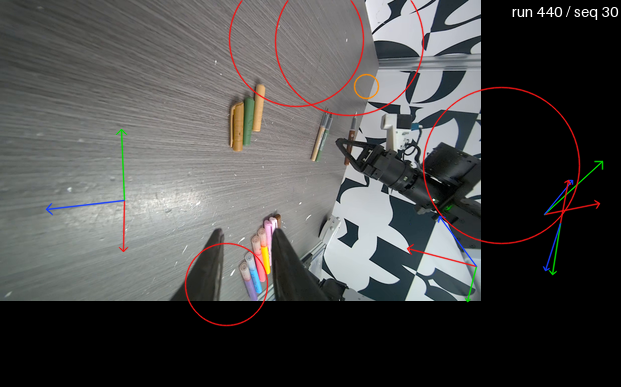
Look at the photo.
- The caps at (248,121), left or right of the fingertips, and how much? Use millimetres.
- 5 mm to the right
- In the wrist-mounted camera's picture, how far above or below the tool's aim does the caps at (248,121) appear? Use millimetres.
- 15 mm up
